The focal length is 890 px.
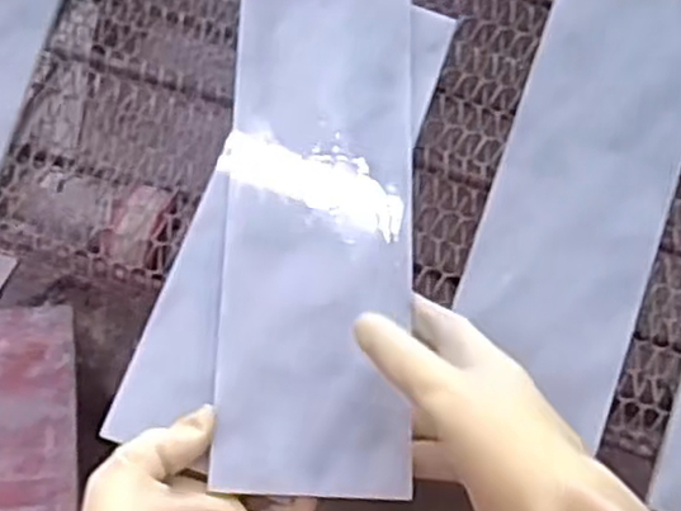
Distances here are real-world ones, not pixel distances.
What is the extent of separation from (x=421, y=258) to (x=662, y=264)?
153 millimetres

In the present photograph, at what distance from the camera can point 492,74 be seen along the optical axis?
1.948 feet

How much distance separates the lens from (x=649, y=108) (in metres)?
0.567

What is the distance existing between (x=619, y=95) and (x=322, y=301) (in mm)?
238

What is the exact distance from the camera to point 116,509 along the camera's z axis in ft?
1.355

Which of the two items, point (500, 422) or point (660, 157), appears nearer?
point (500, 422)

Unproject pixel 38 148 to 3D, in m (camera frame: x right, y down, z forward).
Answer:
(-0.193, -0.068, 0.567)

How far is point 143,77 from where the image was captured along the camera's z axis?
0.579 m

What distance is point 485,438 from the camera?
1.313ft

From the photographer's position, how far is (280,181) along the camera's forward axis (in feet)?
1.686

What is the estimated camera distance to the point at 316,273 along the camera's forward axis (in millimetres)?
495

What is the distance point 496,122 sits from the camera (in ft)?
1.927

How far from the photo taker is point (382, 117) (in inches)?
21.29

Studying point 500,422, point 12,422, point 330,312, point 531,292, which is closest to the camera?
point 500,422

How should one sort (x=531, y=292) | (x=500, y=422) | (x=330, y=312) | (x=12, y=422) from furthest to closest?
(x=12, y=422), (x=531, y=292), (x=330, y=312), (x=500, y=422)

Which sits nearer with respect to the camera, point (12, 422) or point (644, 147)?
point (644, 147)

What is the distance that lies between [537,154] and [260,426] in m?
0.245

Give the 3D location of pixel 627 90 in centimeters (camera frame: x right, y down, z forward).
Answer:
(18.1, -10.4, 56.9)

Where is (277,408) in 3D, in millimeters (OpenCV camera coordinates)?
(-33, 81, 469)

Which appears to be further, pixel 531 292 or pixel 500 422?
pixel 531 292

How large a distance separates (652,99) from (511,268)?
0.142m

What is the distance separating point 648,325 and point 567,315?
64mm

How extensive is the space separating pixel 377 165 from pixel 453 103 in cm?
9.2
